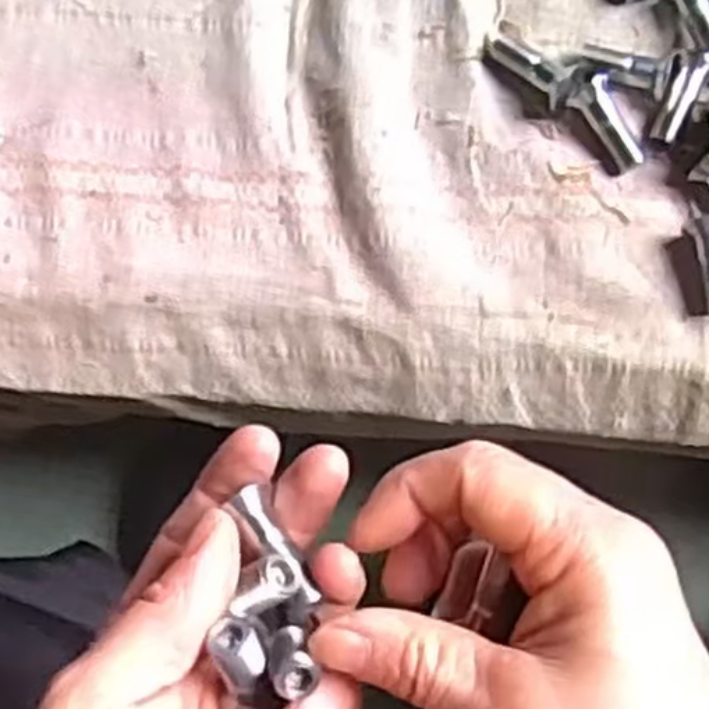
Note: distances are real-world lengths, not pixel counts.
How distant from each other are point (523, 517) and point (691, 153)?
0.208 m

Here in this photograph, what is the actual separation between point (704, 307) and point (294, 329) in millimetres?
153

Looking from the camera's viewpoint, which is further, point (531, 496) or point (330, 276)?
point (330, 276)

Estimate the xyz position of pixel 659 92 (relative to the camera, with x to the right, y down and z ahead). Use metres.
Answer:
(0.116, -0.100, 0.399)

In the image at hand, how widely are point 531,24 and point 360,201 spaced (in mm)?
97

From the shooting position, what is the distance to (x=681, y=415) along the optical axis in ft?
1.296

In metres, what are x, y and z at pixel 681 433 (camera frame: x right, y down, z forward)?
(0.128, 0.031, 0.399)

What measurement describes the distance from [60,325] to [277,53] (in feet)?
0.440

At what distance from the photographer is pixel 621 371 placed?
386 millimetres

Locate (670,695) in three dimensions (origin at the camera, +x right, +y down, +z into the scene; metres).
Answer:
(0.073, 0.080, 0.235)

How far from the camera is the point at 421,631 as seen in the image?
252 mm

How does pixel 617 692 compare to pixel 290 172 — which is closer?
pixel 617 692

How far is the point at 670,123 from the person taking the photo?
398mm

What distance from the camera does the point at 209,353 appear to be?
16.48 inches

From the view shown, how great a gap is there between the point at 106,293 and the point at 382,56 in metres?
0.138

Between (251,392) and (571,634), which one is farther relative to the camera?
(251,392)

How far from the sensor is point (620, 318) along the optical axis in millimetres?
388

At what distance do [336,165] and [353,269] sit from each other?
0.140ft

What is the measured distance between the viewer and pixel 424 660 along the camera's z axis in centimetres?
24.8

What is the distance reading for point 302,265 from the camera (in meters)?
0.412

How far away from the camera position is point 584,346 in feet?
1.267
